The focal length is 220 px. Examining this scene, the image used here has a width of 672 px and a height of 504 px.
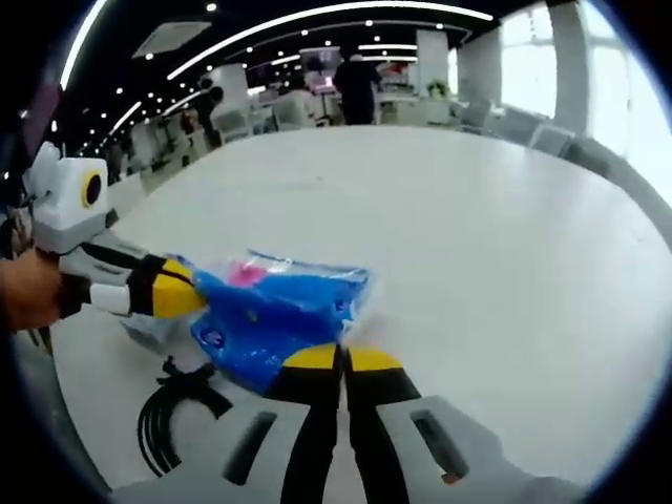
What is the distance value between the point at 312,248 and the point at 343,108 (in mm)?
2609

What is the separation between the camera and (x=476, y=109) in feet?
6.01

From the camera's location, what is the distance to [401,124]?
97.84 inches

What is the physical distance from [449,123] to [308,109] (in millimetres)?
1835

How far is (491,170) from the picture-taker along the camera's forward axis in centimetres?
40.0

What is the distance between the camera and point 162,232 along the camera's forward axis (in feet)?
1.11

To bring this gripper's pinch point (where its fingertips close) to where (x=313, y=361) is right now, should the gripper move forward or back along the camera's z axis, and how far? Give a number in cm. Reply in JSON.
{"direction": "back", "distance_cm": 3.7}

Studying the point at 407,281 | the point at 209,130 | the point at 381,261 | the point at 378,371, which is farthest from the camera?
the point at 209,130

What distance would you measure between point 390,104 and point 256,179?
2737 millimetres

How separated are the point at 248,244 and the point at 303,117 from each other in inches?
95.60

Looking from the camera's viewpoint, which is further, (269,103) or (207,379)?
(269,103)

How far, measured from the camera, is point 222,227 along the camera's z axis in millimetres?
315

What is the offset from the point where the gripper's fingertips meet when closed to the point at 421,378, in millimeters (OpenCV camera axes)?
(46, 37, 3)

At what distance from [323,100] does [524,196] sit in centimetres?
314.4

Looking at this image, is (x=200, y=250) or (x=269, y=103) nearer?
(x=200, y=250)

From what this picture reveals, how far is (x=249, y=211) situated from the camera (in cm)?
34.1

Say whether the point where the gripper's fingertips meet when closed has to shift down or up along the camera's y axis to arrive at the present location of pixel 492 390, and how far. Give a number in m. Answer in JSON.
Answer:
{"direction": "down", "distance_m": 0.048}

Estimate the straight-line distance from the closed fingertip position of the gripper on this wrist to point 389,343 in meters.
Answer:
0.04

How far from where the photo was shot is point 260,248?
10.33 inches

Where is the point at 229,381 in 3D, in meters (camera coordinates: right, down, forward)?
(-0.087, 0.105, 0.137)

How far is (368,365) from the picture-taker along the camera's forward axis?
87 mm

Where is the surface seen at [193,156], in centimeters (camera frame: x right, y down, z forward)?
(-321.7, -200.3, 383.3)

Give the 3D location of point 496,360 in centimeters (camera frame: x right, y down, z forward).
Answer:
(12.1, 8.8, 12.6)

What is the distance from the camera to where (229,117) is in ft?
7.11

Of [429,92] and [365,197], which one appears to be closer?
[365,197]

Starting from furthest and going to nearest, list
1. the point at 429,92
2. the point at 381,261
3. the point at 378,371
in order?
the point at 429,92 → the point at 381,261 → the point at 378,371

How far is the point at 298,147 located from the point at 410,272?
57.0 centimetres
